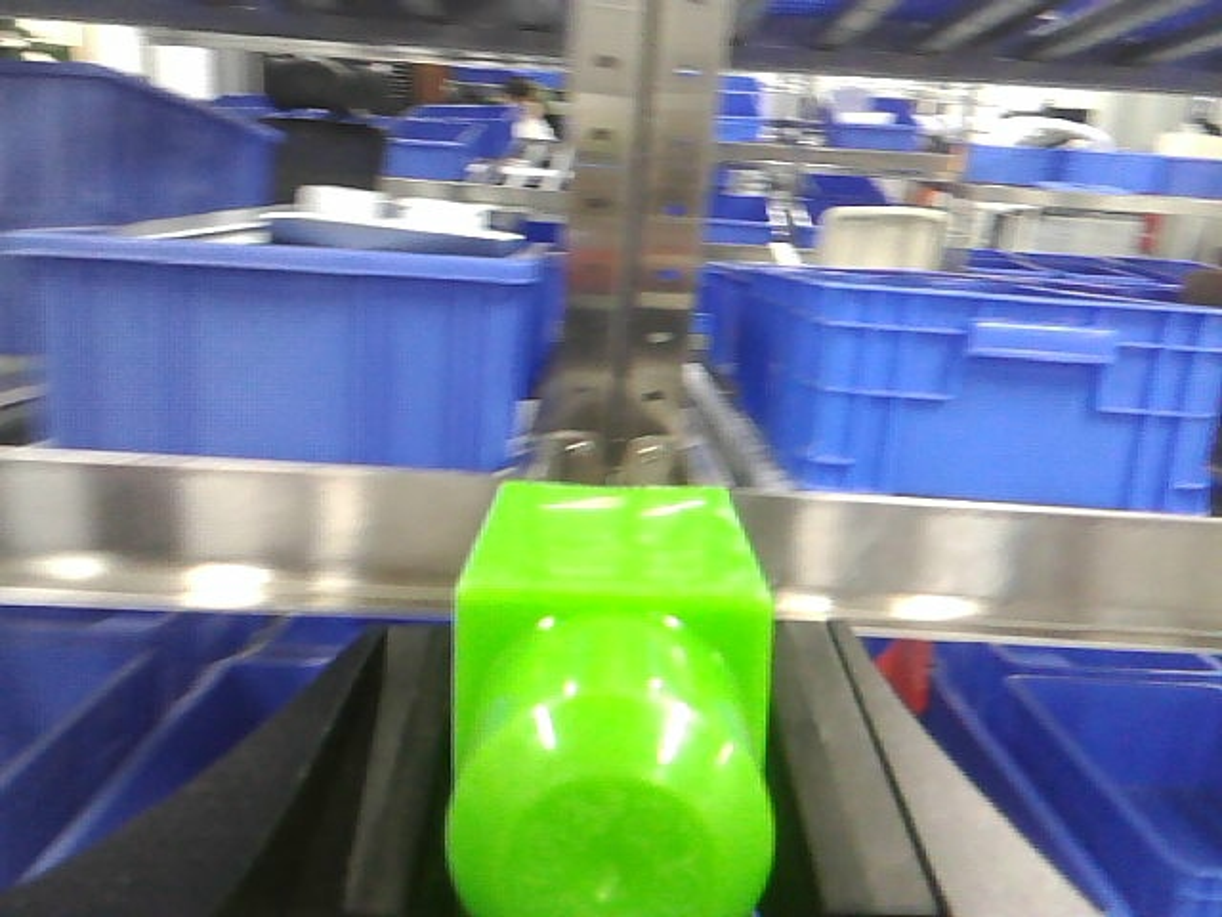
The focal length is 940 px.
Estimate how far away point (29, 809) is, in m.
0.903
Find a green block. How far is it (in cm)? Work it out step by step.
Pixel: (611, 612)
Opposite edges: (453, 699), (768, 699)
Apparent size = 768 - 453 = 315 px
Physical size ≈ 3.1 cm
Depth = focal length · physical size / apparent size = 940 · 3.1 / 315 = 9.3 cm
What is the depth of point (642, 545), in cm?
10.3
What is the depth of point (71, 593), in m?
0.622
